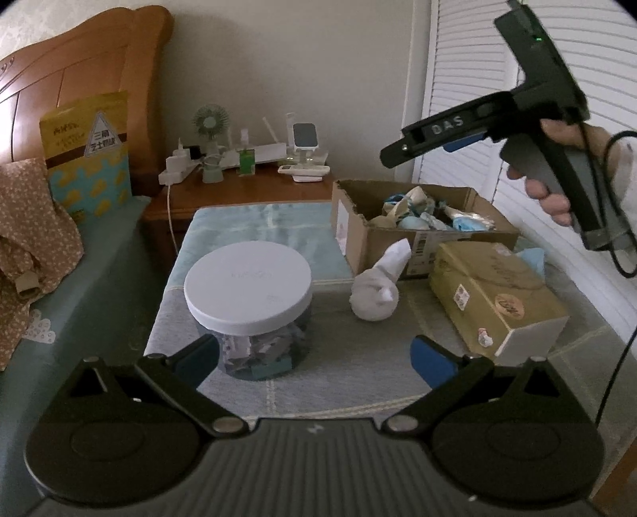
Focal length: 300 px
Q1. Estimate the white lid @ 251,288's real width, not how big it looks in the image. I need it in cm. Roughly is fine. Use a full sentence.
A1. The true width of the white lid @ 251,288 is 9 cm.

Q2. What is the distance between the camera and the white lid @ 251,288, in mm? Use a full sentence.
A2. The white lid @ 251,288 is at a depth of 208 mm.

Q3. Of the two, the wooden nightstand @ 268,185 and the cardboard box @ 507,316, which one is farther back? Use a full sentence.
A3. Of the wooden nightstand @ 268,185 and the cardboard box @ 507,316, the one farther from the camera is the wooden nightstand.

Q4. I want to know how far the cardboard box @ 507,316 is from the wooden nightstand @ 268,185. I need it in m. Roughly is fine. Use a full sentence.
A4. In the real scene, the cardboard box @ 507,316 and the wooden nightstand @ 268,185 are separated by 0.64 m, point to point.

